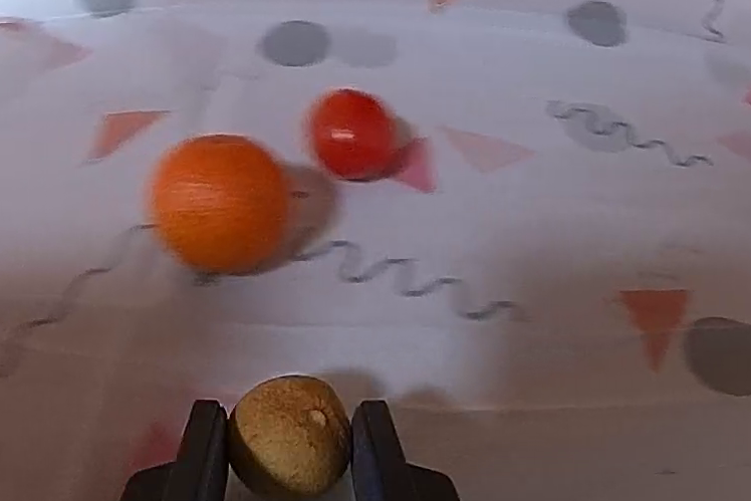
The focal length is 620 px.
If a function returns true when its first argument is nearer the camera, does `check(the small brown round fruit at pixel 289,449, the red tomato at pixel 352,133)` return true? -> Yes.
If the picture were flipped upside down, would the small brown round fruit at pixel 289,449 be below the red tomato at pixel 352,133? -> No.
With only the camera's flash lighting them and equally reflective surfaces, which should I tell someone will look brighter, the red tomato at pixel 352,133 or the small brown round fruit at pixel 289,449? -> The small brown round fruit.
